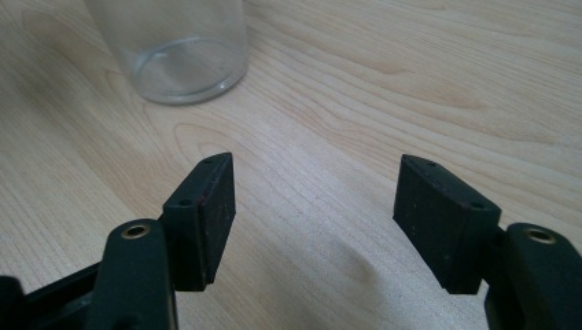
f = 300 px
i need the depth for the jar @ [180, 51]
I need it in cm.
15.1

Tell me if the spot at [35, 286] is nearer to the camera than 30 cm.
Yes

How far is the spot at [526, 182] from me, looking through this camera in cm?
14.2

